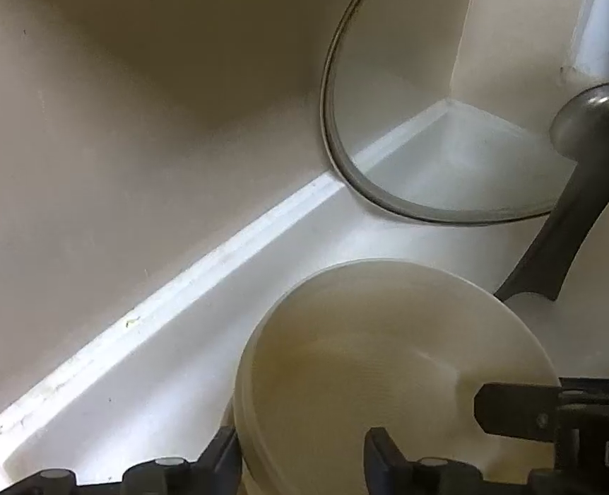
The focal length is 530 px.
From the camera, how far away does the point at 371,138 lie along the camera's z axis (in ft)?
1.258

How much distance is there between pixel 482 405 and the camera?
17.5cm

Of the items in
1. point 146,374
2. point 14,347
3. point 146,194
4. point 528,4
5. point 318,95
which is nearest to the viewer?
point 14,347

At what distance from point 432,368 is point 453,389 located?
1.2 cm

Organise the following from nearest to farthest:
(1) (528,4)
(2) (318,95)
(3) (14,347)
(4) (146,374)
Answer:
(3) (14,347)
(4) (146,374)
(2) (318,95)
(1) (528,4)

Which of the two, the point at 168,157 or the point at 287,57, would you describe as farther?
the point at 287,57

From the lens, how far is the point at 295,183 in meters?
0.320

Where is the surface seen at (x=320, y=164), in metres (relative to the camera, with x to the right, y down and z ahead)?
(0.010, -0.054, 0.336)

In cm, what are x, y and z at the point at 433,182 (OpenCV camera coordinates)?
(11.3, -5.9, 45.4)

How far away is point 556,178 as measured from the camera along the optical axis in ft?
1.456

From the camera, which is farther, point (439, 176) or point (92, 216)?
point (439, 176)

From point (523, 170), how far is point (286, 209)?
26.6 centimetres

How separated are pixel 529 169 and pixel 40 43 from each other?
433 mm

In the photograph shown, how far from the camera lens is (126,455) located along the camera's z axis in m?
0.236

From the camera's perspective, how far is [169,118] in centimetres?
20.4

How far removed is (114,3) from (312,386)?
15.3cm

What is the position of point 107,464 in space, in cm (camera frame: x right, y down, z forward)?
(-9.8, 10.4, 23.0)

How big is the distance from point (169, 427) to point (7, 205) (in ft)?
0.489

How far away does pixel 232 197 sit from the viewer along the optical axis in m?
0.269

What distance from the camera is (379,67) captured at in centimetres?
34.2

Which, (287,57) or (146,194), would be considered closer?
(146,194)

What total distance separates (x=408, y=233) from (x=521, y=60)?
0.204 m

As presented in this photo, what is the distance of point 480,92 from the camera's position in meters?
0.478
